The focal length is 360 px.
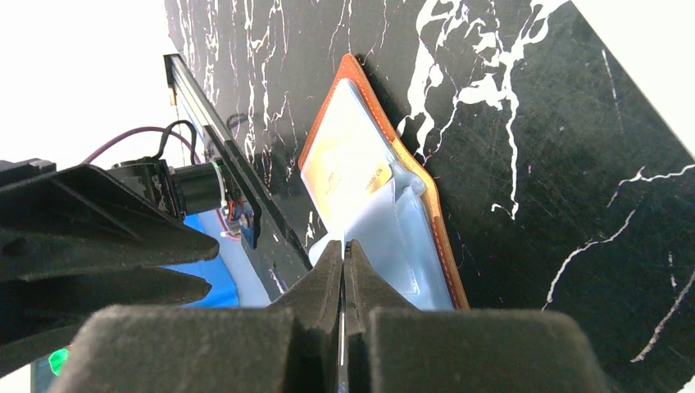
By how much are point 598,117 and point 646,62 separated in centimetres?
1.7

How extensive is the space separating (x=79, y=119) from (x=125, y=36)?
0.565 feet

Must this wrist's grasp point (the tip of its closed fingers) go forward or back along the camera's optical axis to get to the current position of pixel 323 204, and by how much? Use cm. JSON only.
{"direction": "forward", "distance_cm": 8.4}

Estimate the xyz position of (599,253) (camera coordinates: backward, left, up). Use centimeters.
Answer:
(-10.8, -7.8, -1.6)

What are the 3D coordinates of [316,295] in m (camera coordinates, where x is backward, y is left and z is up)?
(-0.086, 0.008, -0.023)

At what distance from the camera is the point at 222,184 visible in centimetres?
44.3

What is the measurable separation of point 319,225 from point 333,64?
11.9cm

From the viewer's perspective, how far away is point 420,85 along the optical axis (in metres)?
0.153

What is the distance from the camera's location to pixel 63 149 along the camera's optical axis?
0.633 meters

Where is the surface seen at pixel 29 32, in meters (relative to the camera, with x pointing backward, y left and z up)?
(-0.509, 0.461, 0.243)

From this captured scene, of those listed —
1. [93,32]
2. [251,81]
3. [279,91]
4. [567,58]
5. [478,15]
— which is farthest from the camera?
[93,32]

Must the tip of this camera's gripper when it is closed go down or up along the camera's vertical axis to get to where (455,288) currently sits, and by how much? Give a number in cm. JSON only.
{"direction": "down", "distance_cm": 2.1}

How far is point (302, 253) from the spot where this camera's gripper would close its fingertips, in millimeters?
196

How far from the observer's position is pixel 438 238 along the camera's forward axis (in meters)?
0.159

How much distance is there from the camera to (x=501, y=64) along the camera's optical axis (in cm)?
12.1

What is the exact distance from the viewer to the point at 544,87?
0.111 meters

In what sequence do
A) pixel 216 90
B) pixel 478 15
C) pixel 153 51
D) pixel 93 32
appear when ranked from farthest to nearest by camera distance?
1. pixel 153 51
2. pixel 93 32
3. pixel 216 90
4. pixel 478 15

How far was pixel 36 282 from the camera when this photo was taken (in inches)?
6.49

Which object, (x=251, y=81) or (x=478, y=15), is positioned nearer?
(x=478, y=15)

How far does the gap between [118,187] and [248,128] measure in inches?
7.44

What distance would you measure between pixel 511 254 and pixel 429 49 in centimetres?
8.8

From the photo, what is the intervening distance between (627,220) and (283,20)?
0.229 meters

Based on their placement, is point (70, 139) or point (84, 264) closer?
point (84, 264)

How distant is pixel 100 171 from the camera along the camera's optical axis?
181 mm

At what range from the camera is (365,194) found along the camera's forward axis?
19.0 cm

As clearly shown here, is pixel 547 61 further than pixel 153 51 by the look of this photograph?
No

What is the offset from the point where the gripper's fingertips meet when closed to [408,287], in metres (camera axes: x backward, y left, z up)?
(-0.019, -0.030, -0.022)
